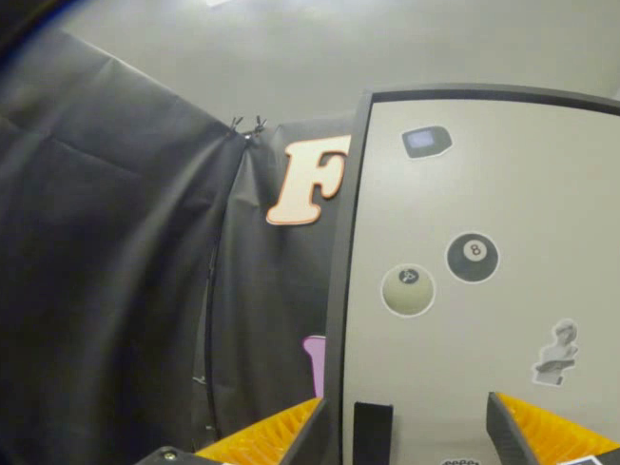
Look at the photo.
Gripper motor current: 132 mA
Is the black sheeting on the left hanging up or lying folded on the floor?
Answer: The black sheeting is hanging up.
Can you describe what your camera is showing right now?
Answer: My gripper's orange fingers are in front of a pale, dark-framed panel with several stickers, with black sheeting hanging to the left.
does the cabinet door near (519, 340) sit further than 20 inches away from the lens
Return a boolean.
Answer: false
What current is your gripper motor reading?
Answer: 132 mA
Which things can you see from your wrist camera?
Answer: I can see a pale panel with a dark frame and stickers, black sheeting, decorative letters and the orange fingers of a gripper.
